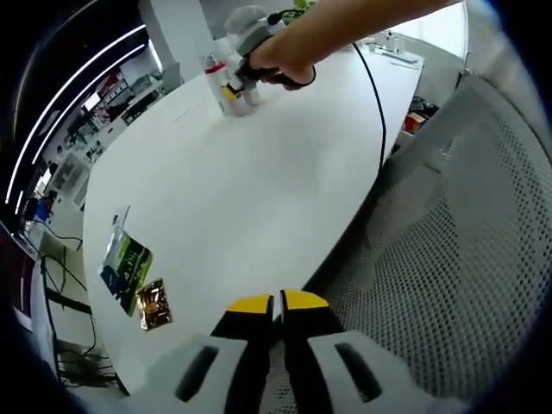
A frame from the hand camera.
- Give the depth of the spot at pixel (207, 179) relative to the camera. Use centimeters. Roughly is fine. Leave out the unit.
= 27
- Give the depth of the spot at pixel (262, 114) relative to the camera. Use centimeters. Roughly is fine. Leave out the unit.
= 35
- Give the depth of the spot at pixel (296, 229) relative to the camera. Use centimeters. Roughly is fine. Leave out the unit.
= 20
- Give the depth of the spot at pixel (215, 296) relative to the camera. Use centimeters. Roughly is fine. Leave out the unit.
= 17
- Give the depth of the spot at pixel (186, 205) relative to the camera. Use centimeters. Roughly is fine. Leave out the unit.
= 25
